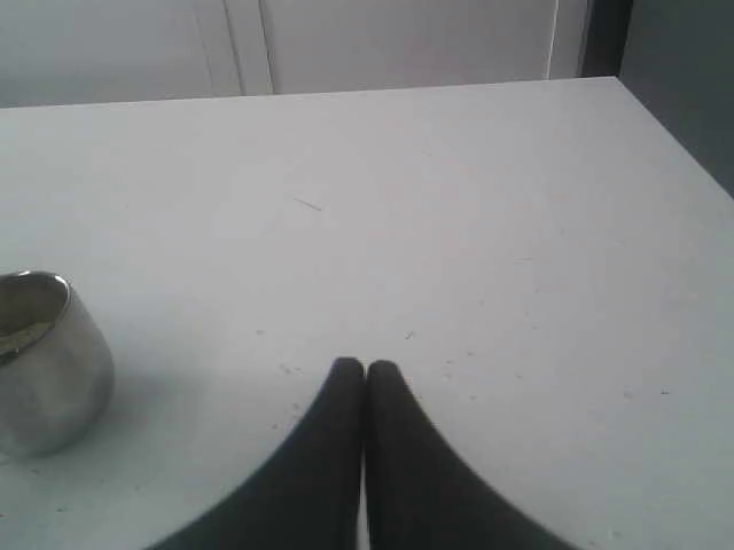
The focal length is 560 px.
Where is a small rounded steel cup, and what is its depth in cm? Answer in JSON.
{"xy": [46, 368], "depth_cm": 28.7}
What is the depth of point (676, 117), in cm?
101.9
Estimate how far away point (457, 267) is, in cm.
41.2
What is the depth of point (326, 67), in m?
1.14
